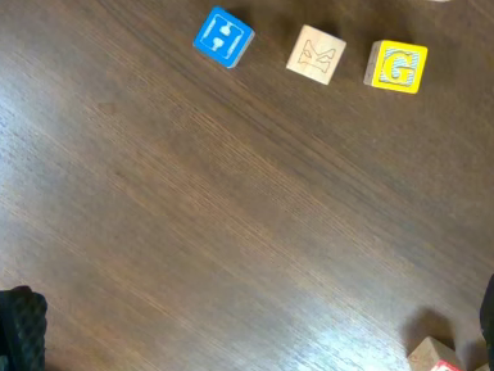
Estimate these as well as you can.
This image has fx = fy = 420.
Q: What does the wooden cube located at (320,49) measure across? Roughly is fine.
A: about 30 mm
Q: Judging by the image, how wide do you think the blue-faced cube located at (226,35) is? Roughly is fine.
A: about 32 mm
Q: Please tell me the depth of the wooden cube located at (320,49) as seen from the camera. Roughly is fine.
A: about 275 mm
